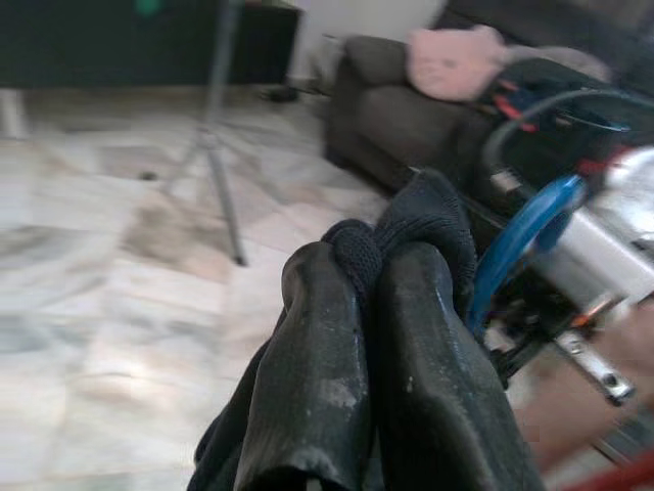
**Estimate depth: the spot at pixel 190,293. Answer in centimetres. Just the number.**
106

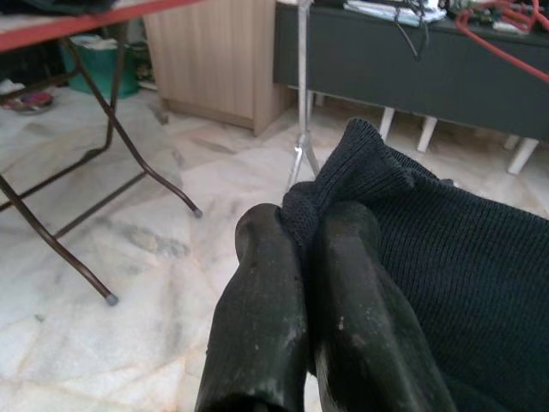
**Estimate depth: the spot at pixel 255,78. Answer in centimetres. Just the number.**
141

